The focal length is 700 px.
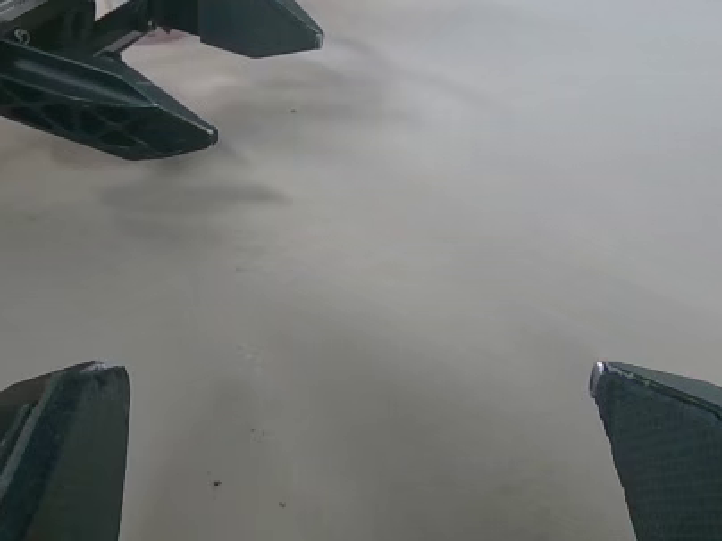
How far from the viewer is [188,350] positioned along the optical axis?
6.14 inches

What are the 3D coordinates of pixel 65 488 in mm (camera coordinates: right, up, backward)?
(-30, -22, -69)

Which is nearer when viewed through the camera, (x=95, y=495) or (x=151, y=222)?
(x=95, y=495)

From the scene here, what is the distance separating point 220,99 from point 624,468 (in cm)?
24.5

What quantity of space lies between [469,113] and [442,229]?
7.9 centimetres

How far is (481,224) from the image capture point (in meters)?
0.189

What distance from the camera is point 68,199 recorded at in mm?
233

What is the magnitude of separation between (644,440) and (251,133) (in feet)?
0.662

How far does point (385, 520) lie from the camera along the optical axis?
0.373ft

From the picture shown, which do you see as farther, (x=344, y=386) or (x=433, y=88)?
(x=433, y=88)

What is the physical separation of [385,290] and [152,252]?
0.070 meters

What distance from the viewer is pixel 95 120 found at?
20.3 cm

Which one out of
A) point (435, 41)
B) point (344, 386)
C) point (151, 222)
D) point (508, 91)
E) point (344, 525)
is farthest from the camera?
point (435, 41)

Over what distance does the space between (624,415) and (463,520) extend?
3.2 cm

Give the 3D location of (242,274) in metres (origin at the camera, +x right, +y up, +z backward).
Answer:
(-0.031, -0.001, -0.181)

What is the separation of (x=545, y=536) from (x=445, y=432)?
0.028 metres

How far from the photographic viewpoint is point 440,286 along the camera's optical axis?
0.167 meters

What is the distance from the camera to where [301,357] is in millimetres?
150

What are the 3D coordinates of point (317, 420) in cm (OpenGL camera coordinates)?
(-0.9, -2.9, -13.4)

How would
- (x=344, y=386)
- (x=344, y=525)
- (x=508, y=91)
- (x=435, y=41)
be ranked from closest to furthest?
(x=344, y=525), (x=344, y=386), (x=508, y=91), (x=435, y=41)

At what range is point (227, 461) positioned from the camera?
0.127 meters

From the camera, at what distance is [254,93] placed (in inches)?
11.70

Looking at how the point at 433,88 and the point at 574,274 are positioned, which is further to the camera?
the point at 433,88
